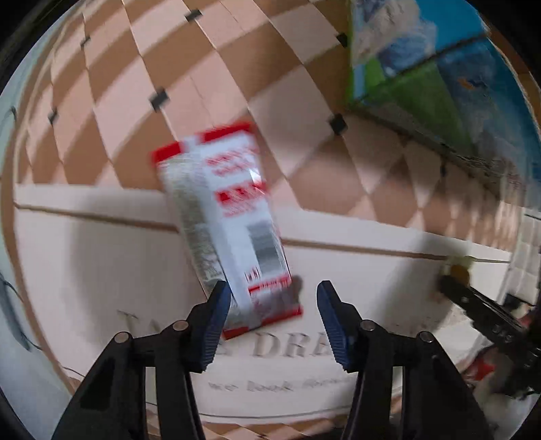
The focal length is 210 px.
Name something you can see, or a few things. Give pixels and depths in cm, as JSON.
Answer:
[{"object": "red-and-white snack packet", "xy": [230, 224], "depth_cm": 10.4}]

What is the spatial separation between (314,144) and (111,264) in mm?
134

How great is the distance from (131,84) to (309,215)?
0.125 metres

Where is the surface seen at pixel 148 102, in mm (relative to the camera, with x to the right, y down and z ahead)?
(-63, -62, 83)

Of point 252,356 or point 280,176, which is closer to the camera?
point 280,176

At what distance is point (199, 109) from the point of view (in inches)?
3.53

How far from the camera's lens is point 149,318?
107 millimetres

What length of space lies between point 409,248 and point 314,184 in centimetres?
8.9

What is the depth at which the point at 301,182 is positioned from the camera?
10.4 centimetres

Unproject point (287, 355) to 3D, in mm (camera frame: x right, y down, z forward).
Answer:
(12, 98, 130)

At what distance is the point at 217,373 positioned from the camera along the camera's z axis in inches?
4.89

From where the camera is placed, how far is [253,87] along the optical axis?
0.090 meters

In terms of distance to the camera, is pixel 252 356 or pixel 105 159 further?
pixel 252 356

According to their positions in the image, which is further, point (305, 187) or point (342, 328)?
point (305, 187)

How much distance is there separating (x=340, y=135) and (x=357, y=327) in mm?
94

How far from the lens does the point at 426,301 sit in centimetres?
14.6

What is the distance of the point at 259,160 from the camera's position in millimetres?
99

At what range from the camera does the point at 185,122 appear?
9.1 centimetres
